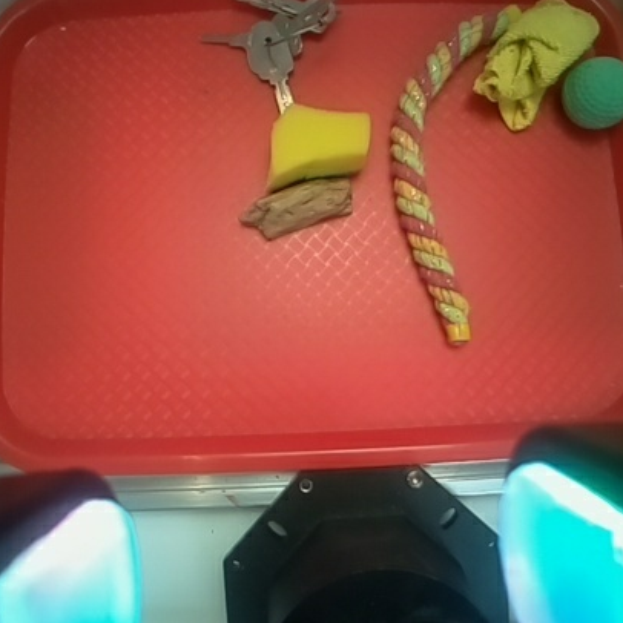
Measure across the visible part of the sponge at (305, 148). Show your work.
Physical size ≈ 5.5 cm
Edges: (270, 146), (368, 154)
Apparent size = √((368 − 270)² + (154 − 146)²) = 98 px
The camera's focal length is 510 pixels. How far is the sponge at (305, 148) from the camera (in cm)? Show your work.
Depth = focal length × physical size ÷ apparent size = 510 × 5.5 ÷ 98 = 28.6 cm
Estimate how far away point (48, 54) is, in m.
0.310
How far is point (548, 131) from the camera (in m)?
0.316
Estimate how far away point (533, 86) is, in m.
0.292
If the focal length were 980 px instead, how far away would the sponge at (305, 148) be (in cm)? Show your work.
Depth = focal length × physical size ÷ apparent size = 980 × 5.5 ÷ 98 = 55.0 cm
